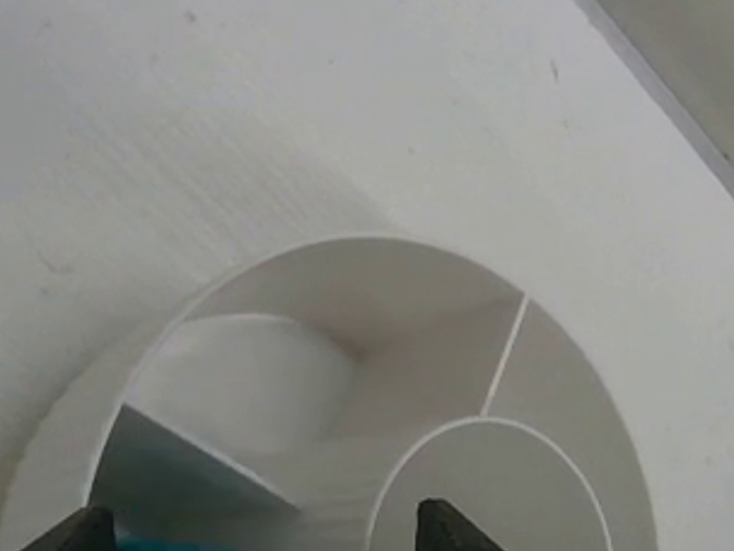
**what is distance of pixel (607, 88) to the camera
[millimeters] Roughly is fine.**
Approximately 419 mm

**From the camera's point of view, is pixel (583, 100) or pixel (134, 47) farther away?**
Pixel (583, 100)

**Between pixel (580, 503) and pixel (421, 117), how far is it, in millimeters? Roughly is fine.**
Approximately 192 mm

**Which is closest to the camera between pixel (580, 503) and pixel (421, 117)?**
Pixel (580, 503)

